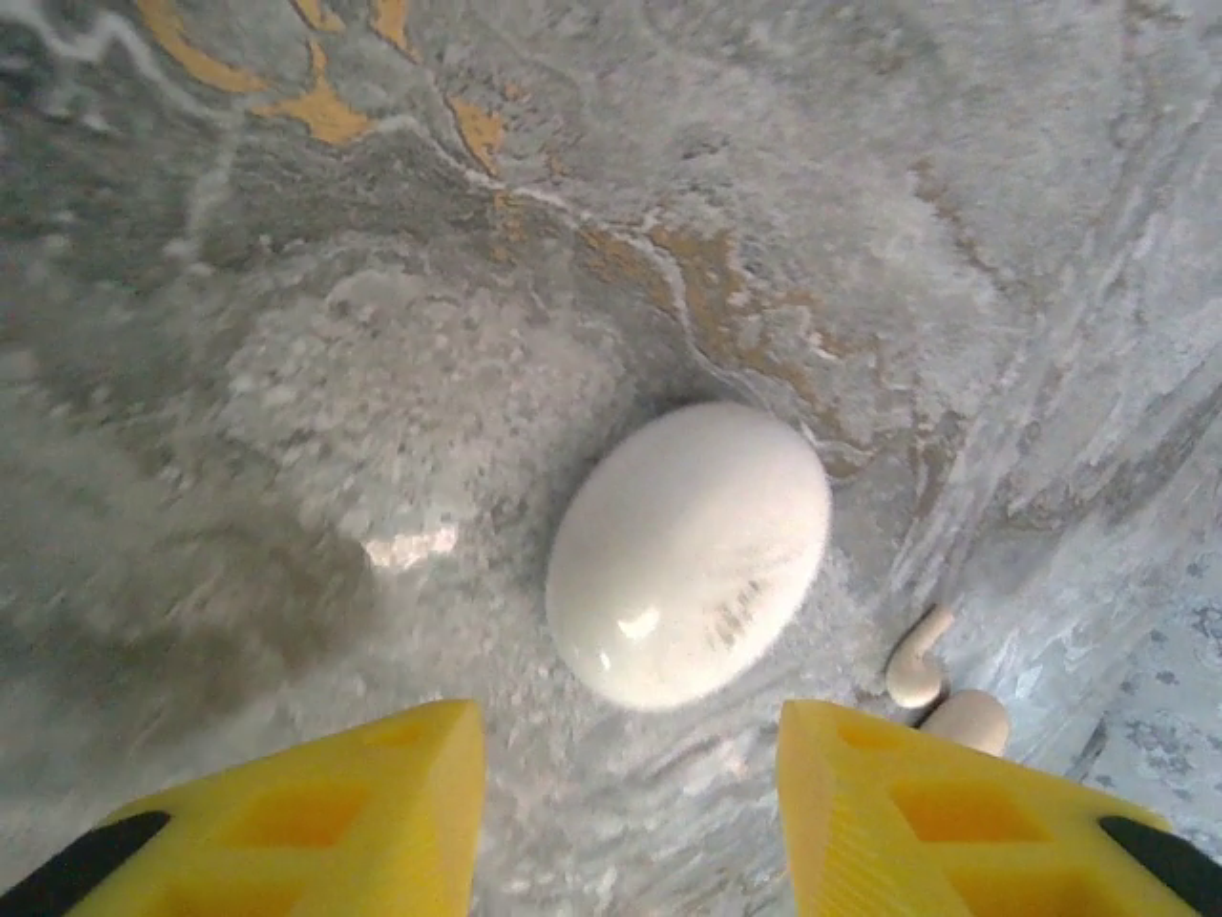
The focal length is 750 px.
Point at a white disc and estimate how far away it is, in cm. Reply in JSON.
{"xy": [692, 551], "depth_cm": 10.4}
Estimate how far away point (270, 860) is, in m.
0.057
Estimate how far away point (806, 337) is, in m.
0.130
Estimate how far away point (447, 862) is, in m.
0.076
